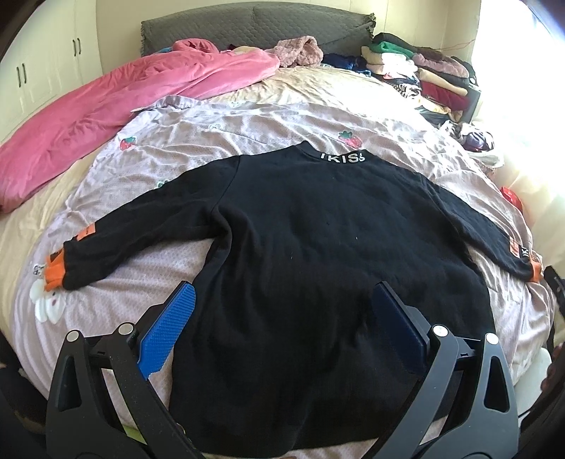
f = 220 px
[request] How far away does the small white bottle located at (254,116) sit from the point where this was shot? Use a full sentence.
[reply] I don't see the small white bottle anywhere in the frame.
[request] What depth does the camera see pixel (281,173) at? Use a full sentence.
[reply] From the lens, pixel (281,173) is about 35.1 centimeters away.
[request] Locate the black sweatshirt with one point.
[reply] (317,254)
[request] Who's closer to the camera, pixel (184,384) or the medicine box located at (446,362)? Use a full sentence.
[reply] I can't see the medicine box here.
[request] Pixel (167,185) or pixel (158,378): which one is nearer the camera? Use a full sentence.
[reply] Of pixel (167,185) and pixel (158,378), the shallower in depth is pixel (158,378).
